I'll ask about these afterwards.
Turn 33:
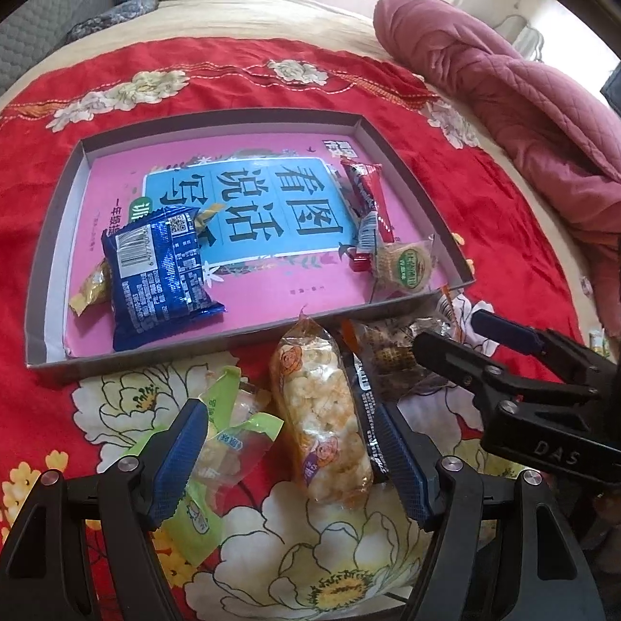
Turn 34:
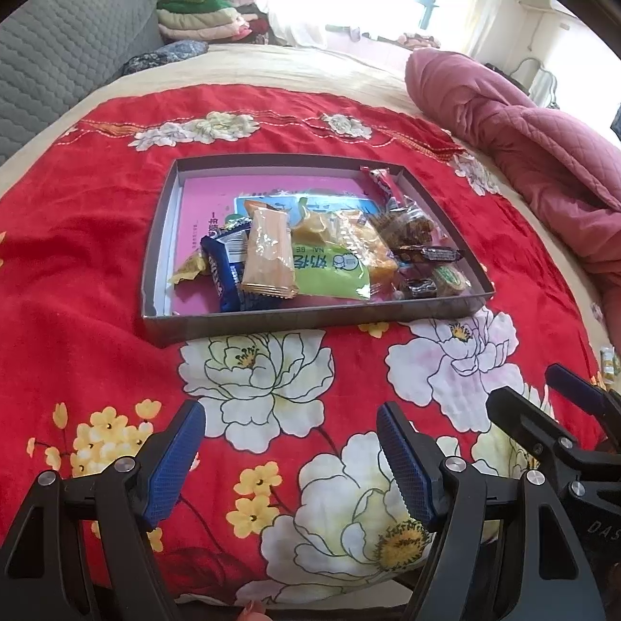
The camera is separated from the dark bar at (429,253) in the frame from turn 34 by 234 mm.
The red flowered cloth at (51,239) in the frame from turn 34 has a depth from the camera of 212 mm.
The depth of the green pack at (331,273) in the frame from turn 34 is 206 mm.
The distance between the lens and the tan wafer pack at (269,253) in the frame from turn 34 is 190 mm.
